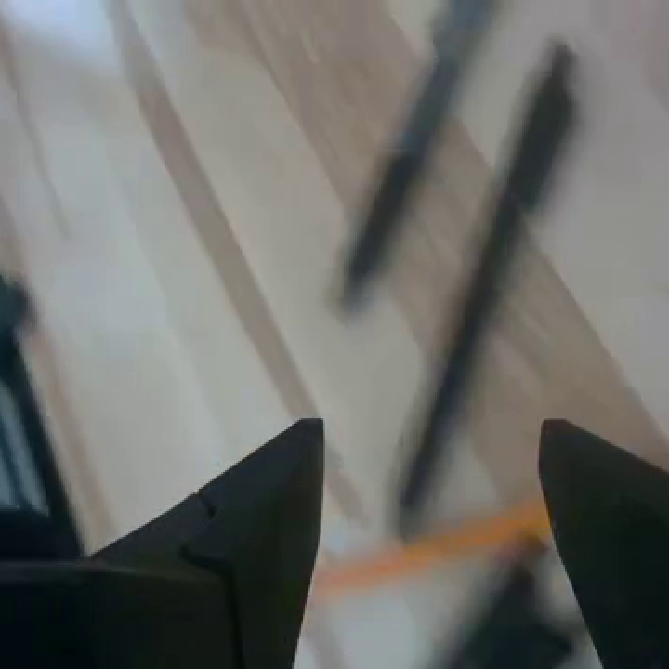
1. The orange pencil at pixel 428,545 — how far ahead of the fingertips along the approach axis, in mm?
49 millimeters forward.
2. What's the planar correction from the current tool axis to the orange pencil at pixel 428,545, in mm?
5 millimeters right, then 64 millimeters down.
